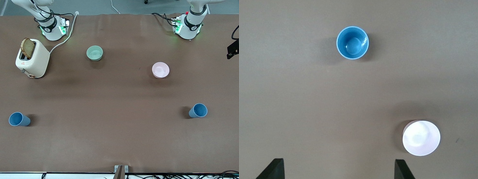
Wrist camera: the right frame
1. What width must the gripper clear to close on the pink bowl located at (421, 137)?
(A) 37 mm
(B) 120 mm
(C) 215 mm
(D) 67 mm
B
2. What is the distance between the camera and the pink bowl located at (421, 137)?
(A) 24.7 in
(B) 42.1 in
A
